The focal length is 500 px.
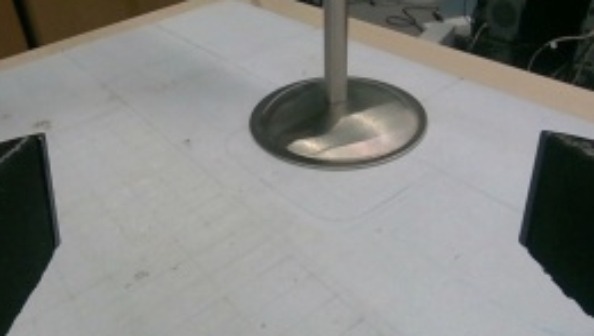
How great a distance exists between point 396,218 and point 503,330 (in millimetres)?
90

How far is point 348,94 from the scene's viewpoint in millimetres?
443

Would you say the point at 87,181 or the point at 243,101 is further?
the point at 243,101

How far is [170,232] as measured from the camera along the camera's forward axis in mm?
323

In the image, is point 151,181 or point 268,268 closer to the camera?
point 268,268

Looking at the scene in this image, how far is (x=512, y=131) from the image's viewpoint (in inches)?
15.83

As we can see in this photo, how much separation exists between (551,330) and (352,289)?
0.10 metres

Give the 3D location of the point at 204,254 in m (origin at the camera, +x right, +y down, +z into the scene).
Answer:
(-0.058, 0.053, 0.306)

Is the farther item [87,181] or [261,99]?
[261,99]

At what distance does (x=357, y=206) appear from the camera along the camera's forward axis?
0.34 m

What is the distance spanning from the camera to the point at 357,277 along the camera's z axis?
0.951ft

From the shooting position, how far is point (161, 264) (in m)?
0.30

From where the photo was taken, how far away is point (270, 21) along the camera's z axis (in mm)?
630

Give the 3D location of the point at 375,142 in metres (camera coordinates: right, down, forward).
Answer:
(0.058, -0.020, 0.387)

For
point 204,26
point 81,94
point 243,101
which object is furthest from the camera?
point 204,26

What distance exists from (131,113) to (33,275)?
400 millimetres

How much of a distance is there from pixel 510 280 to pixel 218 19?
19.50 inches

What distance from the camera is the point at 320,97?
17.44 inches

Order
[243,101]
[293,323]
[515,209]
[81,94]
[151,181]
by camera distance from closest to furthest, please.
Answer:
[293,323] → [515,209] → [151,181] → [243,101] → [81,94]

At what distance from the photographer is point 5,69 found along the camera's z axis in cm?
55.3

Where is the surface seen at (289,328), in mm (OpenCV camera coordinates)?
(-5, 82, 264)

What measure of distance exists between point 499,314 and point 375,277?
6.2cm

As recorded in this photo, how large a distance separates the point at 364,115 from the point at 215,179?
0.14m
